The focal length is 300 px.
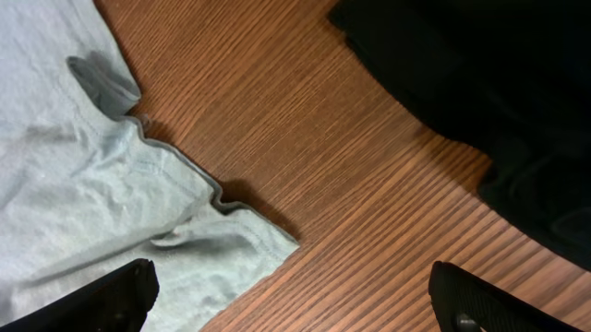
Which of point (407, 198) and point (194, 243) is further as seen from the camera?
point (194, 243)

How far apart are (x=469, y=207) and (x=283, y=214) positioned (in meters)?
0.121

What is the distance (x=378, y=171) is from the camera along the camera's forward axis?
196mm

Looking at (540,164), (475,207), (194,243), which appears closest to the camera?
(540,164)

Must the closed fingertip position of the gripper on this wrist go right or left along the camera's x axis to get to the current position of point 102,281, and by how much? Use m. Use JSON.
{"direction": "left", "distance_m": 0.046}

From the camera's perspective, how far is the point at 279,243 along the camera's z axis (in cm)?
20.6

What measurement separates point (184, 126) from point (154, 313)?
148mm

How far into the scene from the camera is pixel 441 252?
0.643ft

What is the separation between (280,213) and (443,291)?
13.2cm

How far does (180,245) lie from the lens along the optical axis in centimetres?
22.2

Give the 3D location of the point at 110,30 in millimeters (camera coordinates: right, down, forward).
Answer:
(-130, -96, 211)

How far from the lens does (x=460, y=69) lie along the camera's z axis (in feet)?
0.573

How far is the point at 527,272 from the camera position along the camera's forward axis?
0.190 meters

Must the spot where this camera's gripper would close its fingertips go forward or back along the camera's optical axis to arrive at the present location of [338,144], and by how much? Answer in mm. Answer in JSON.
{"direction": "forward", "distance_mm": 102}

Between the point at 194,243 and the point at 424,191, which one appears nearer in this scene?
the point at 424,191

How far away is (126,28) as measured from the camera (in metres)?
0.209

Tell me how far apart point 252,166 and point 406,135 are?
10.4 cm

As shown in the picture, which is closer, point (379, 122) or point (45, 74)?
point (379, 122)

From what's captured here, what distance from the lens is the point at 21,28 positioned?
0.725 feet

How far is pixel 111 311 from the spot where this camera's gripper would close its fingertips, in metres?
0.050

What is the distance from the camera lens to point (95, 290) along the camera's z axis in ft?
0.226

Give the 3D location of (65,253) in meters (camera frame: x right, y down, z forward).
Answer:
(-0.183, 0.071, 0.239)

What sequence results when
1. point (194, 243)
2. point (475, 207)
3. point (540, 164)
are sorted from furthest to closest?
point (194, 243), point (475, 207), point (540, 164)

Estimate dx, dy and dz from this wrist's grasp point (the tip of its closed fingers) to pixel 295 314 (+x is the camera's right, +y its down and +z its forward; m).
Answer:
(0.003, 0.073, 0.121)

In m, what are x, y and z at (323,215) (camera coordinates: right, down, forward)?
(0.021, 0.034, 0.204)

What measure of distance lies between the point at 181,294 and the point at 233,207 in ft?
0.269

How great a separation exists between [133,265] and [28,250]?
23.7 cm
